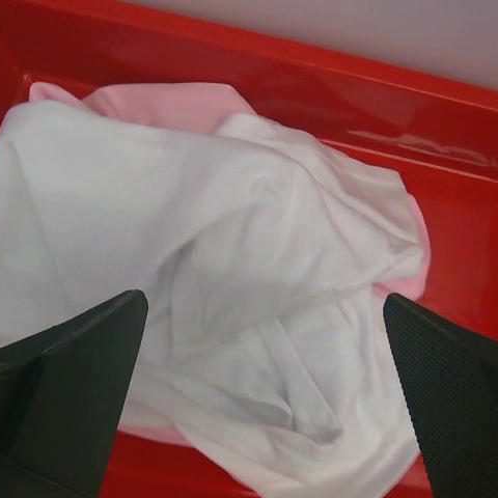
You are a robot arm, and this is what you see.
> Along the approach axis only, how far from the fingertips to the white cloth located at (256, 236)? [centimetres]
6.1 cm
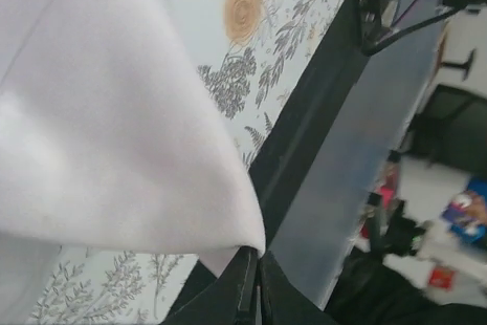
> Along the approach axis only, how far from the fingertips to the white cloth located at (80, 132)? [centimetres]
4.0 cm
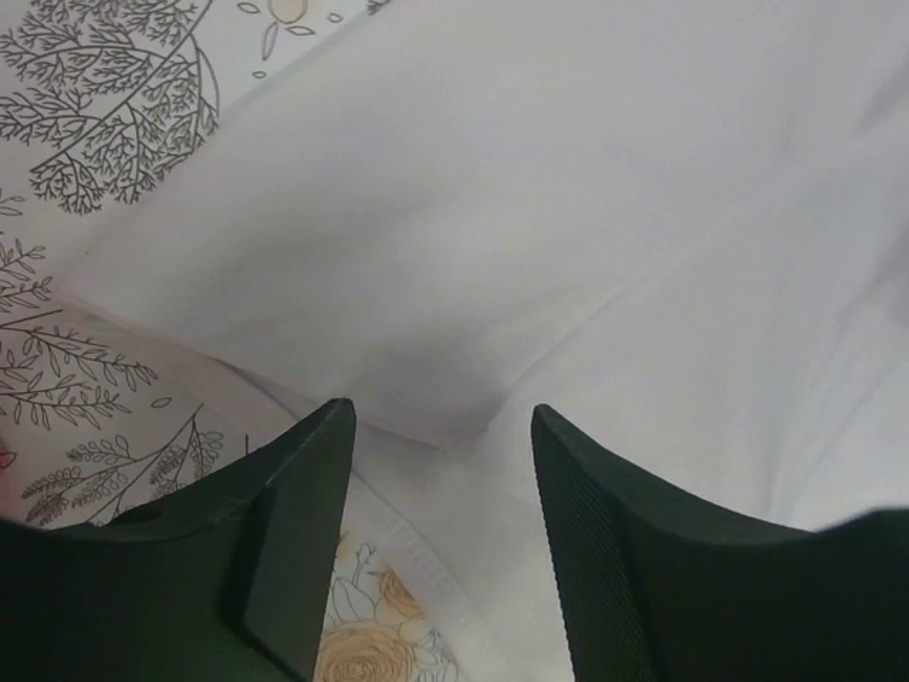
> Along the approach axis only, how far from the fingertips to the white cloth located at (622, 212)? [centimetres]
5.4 cm
